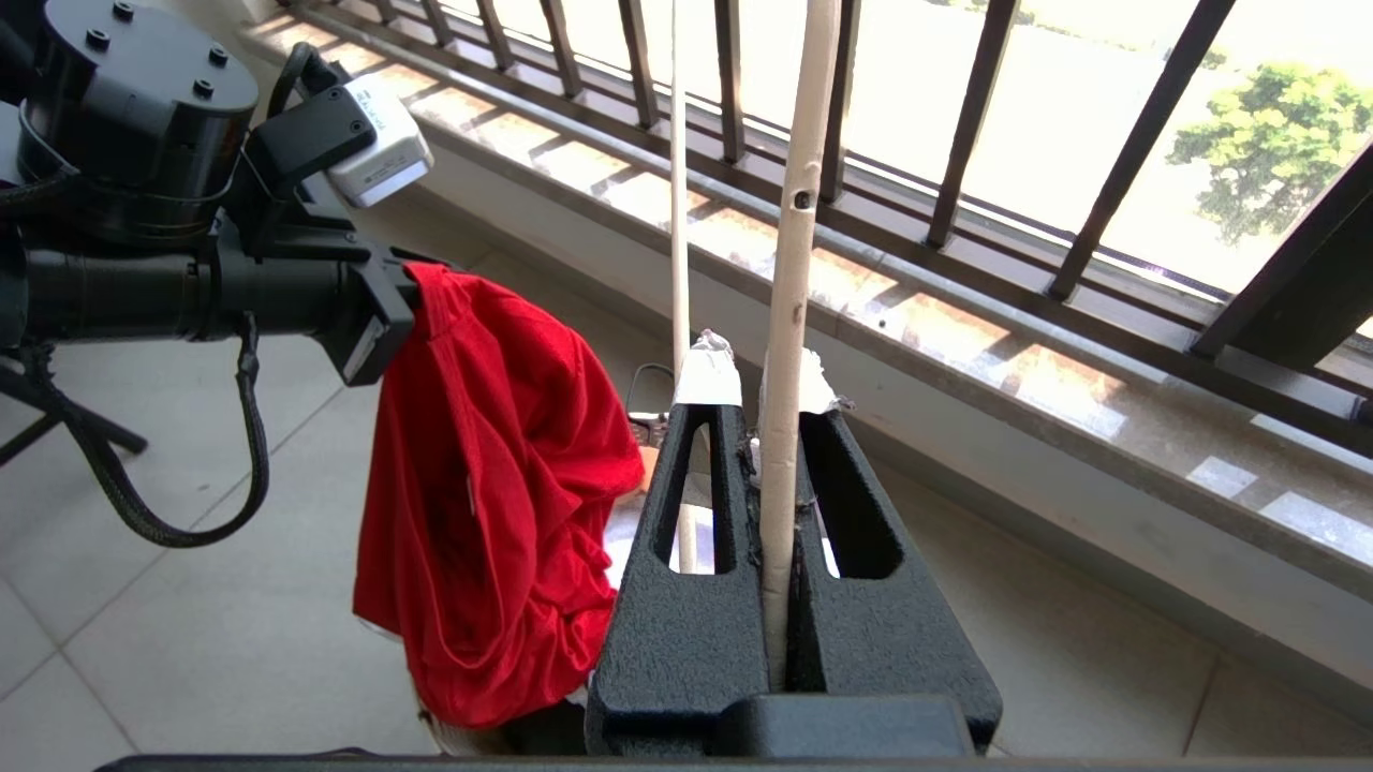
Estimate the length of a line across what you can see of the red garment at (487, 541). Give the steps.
Real size ≈ 28.7 cm
Edges: (447, 722), (539, 309)
Size in pixels = √((539 − 447)² + (722 − 309)²) = 423 px
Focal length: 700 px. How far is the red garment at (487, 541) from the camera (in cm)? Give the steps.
Distance from the camera = focal length × real size ÷ size in pixels = 700 × 28.7 ÷ 423 = 47.5 cm
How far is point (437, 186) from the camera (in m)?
1.188
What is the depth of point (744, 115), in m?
0.798
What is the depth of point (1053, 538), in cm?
83.3
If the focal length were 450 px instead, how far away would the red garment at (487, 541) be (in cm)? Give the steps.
Distance from the camera = focal length × real size ÷ size in pixels = 450 × 28.7 ÷ 423 = 30.5 cm
